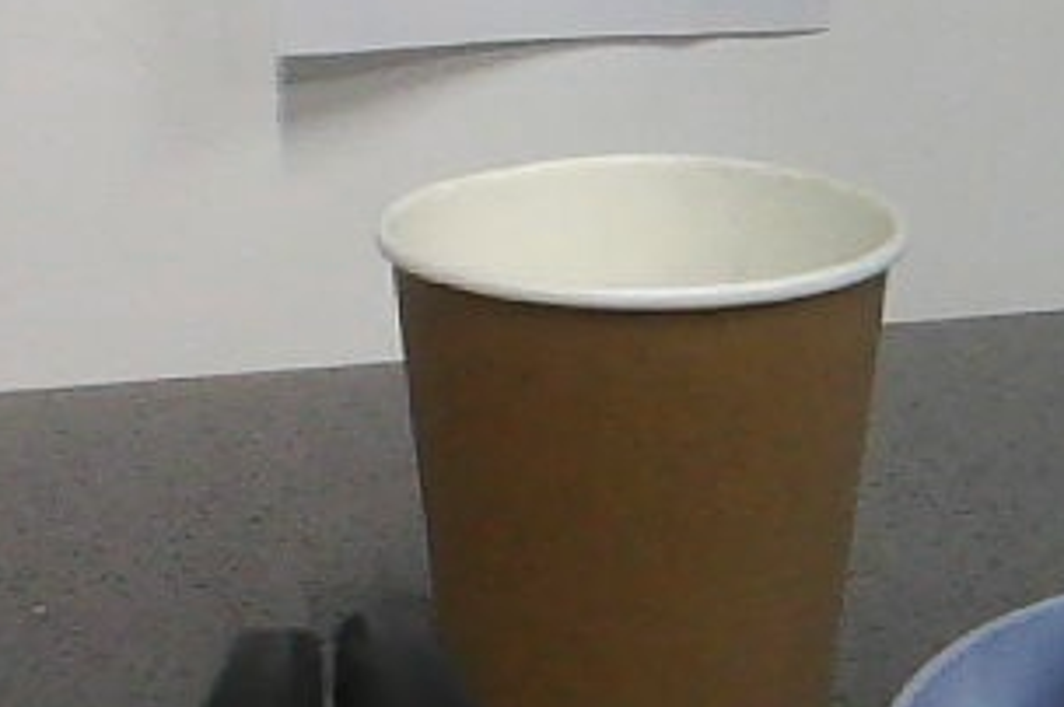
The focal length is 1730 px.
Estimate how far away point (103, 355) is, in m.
0.63
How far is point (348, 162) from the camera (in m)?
0.62
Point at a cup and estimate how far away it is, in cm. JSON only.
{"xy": [638, 330], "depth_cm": 25.0}
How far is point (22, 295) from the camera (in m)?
0.62
